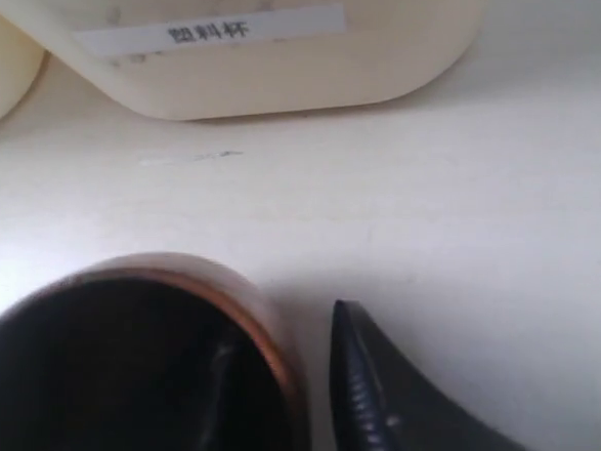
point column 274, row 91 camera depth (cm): 16.4
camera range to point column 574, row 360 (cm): 14.9
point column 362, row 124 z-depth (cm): 18.1
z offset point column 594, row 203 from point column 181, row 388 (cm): 7.9
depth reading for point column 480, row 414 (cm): 15.1
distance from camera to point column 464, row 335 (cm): 15.7
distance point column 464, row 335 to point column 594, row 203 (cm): 5.8
